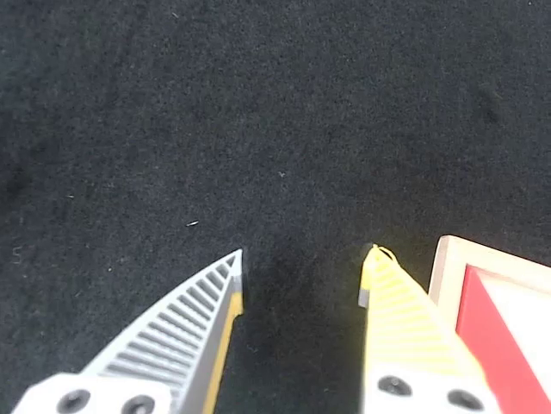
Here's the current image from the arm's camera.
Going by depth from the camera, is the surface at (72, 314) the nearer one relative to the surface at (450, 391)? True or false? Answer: false
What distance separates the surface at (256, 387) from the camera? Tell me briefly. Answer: Approximately 0.145 m.
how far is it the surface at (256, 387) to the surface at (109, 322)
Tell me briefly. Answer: About 0.059 m, straight-line.
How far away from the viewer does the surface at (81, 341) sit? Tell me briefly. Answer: That's 0.138 m.
